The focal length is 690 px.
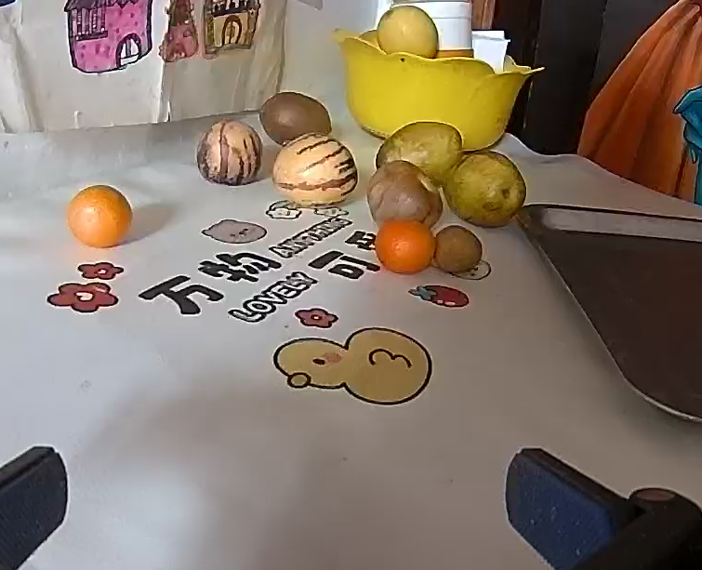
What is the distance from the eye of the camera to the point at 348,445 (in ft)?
0.752

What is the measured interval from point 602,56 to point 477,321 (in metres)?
0.794

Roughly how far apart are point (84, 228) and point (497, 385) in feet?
0.708

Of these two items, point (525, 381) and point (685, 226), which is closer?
point (525, 381)

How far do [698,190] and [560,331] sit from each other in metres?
0.899

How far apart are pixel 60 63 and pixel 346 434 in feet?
1.007

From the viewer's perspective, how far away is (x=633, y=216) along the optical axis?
517 millimetres

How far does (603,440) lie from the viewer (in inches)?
10.00

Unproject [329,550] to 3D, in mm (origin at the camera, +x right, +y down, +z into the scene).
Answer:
(-5, 74, 183)

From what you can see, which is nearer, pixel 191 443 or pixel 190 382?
pixel 191 443

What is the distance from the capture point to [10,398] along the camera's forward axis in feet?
0.713

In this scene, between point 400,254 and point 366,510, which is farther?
point 400,254

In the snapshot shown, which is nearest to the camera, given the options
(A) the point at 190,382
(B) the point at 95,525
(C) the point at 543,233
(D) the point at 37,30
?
(B) the point at 95,525

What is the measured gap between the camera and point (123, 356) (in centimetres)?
25.6

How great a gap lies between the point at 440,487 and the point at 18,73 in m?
0.324

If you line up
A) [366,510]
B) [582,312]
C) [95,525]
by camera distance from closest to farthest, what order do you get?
[95,525], [366,510], [582,312]

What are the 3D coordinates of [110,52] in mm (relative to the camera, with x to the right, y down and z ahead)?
(-161, -159, 429)

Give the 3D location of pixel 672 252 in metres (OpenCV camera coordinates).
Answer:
(0.243, -0.024, 0.480)

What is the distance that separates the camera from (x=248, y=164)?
1.577 ft

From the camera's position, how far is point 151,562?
0.546 ft

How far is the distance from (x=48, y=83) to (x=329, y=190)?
0.193 metres

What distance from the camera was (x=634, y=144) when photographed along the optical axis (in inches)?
40.53

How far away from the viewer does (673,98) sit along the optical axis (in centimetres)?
100.0
